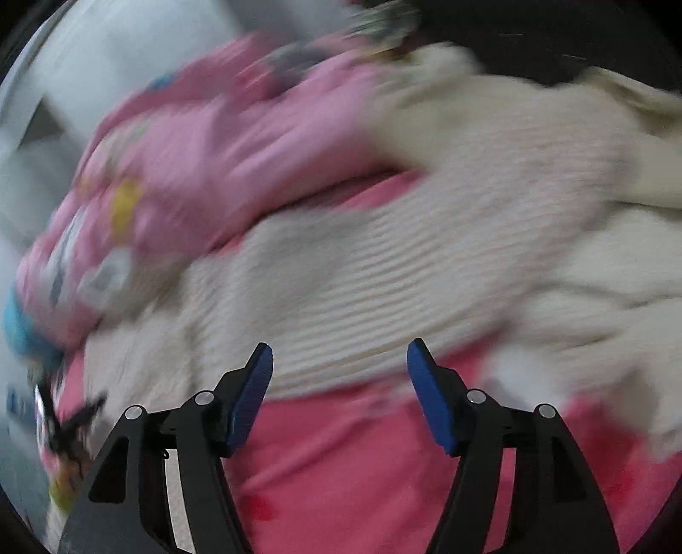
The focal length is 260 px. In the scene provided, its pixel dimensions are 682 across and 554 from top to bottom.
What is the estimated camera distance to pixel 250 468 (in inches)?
6.75

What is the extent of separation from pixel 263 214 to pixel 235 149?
93 millimetres

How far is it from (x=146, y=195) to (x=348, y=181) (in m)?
0.280

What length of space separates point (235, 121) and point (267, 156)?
12.2cm

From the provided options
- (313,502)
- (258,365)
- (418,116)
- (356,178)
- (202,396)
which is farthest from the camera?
(356,178)

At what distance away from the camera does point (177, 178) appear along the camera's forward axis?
25.8cm

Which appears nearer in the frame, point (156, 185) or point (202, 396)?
point (202, 396)

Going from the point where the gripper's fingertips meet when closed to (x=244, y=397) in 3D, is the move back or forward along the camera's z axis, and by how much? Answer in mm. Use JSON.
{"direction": "back", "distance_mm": 50}

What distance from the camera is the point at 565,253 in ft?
0.440

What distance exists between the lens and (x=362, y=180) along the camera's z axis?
309mm

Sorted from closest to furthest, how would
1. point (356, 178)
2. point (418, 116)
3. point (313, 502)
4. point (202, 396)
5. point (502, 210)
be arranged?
point (202, 396), point (313, 502), point (502, 210), point (418, 116), point (356, 178)

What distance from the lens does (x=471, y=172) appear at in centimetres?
21.7

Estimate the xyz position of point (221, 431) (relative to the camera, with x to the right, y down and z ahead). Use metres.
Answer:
(-0.034, 0.043, 0.062)

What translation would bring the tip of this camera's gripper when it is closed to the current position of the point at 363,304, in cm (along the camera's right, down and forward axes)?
(1.9, -1.8, 8.2)

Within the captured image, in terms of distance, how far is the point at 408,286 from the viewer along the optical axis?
0.693 feet

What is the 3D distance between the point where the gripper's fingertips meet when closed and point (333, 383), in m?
0.077

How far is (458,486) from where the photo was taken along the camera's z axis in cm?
4.2

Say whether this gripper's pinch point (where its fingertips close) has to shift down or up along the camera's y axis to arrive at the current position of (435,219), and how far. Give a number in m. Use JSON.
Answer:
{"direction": "up", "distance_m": 0.094}

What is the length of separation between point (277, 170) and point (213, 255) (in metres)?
0.157

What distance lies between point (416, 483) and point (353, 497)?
47 mm

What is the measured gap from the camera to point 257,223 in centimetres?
32.3

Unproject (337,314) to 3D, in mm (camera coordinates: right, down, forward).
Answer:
(-2, 26, 216)

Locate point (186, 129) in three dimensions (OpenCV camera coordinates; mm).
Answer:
(-197, -197, 256)

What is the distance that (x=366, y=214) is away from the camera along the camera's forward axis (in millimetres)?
271

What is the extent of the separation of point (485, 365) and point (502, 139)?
216 mm

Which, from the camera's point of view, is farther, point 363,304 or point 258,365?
point 363,304
